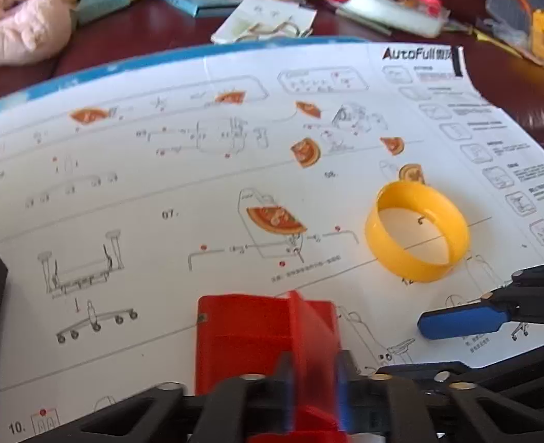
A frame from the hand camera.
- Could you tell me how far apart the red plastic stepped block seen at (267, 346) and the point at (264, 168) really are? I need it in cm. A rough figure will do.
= 17
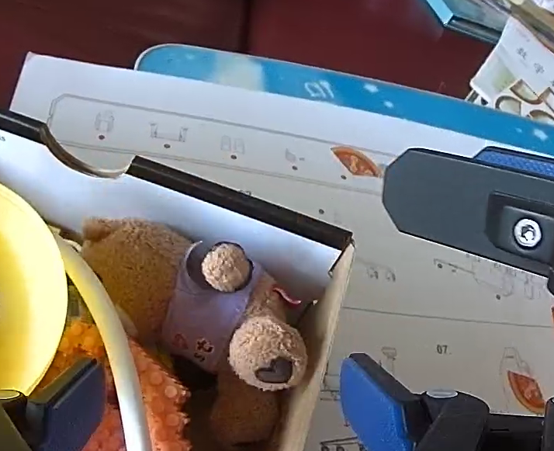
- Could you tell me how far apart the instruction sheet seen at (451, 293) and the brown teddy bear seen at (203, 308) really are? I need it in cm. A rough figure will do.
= 23
